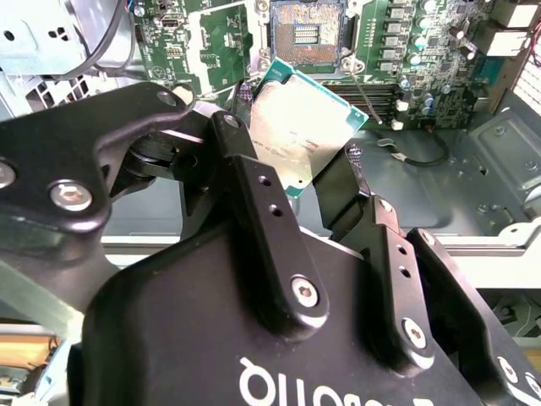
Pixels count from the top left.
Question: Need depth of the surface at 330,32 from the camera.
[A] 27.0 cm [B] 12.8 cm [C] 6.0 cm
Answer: [A] 27.0 cm

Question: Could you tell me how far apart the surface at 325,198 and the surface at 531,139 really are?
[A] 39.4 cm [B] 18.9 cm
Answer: [B] 18.9 cm

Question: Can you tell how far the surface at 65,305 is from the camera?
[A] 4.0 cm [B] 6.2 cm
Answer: [B] 6.2 cm

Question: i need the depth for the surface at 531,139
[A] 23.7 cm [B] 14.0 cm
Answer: [A] 23.7 cm

